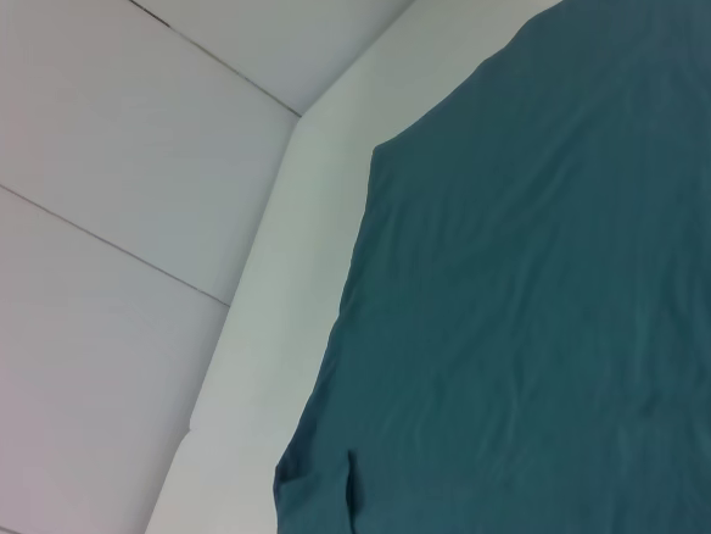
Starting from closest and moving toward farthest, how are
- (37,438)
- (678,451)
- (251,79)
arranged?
(678,451) → (37,438) → (251,79)

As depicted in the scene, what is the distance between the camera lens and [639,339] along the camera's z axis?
39.3 centimetres

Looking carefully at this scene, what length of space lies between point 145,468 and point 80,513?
92 mm

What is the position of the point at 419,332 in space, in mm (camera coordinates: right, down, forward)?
(52, 53, 593)

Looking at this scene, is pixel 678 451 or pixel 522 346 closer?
pixel 678 451

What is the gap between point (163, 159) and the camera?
1112 mm

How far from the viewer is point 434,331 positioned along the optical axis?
0.576 meters

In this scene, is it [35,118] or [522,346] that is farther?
[35,118]

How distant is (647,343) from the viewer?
388 mm

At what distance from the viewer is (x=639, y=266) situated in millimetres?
422

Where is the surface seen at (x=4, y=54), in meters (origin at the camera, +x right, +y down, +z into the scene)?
(-0.475, -0.288, 1.015)

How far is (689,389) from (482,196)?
294mm

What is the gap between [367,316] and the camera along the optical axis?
0.687 m

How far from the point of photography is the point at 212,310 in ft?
3.548

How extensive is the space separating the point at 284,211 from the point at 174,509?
1.450ft

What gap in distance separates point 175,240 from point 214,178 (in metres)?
0.129

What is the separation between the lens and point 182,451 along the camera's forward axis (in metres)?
0.943

